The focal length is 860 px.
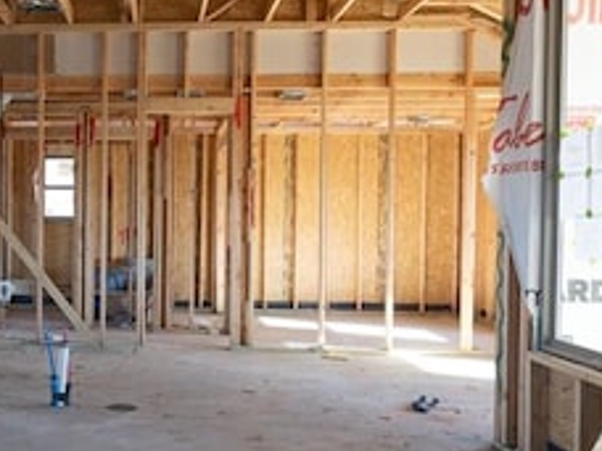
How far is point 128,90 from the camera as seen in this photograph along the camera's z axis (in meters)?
8.88

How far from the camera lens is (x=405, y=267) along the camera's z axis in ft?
41.9

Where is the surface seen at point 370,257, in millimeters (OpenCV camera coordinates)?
(887, 450, 12654)

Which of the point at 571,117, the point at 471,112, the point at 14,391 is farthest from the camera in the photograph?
the point at 471,112

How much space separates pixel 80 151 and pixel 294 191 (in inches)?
160

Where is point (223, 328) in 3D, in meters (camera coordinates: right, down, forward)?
(-0.93, 1.20, 10.07)

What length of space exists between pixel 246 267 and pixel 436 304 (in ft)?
16.0

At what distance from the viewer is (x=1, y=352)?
7.77 m

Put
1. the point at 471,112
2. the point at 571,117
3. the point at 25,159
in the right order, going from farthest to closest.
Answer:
the point at 25,159
the point at 471,112
the point at 571,117

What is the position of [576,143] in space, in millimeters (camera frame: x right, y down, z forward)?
(1283, -395, 4657)

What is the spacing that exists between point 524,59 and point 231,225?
447 centimetres

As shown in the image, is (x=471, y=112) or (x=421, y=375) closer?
(x=421, y=375)

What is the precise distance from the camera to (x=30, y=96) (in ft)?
29.7

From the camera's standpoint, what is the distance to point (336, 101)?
31.1 feet

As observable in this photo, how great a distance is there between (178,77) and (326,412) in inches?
170

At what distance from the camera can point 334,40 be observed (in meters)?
8.94

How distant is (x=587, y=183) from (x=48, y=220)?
9157 mm

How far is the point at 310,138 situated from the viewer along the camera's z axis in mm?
12332

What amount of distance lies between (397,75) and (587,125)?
4.50 meters

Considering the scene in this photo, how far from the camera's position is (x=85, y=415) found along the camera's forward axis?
5.35 meters

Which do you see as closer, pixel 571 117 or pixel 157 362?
pixel 571 117

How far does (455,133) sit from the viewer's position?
12.4 metres

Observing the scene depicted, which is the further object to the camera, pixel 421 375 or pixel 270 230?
pixel 270 230
